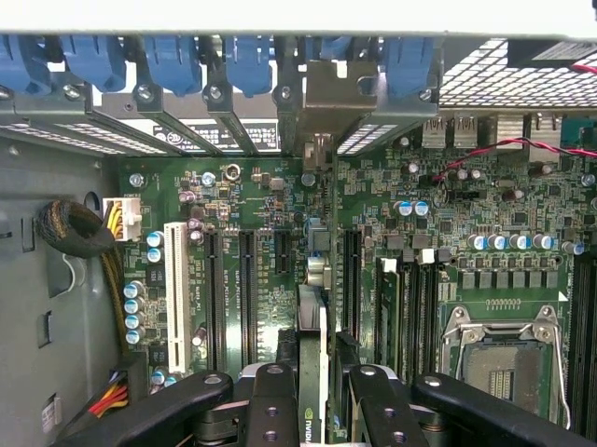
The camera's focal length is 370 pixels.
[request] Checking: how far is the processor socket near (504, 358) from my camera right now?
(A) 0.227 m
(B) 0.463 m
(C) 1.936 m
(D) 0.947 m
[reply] A
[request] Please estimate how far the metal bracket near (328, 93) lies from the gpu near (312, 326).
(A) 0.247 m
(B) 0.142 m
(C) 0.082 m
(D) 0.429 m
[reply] C
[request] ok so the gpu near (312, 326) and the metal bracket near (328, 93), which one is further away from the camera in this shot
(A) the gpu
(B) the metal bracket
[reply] A
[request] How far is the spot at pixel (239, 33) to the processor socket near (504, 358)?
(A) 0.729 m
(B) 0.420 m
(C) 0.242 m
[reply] C
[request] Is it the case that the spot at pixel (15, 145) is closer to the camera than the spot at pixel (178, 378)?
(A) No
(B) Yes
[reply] B
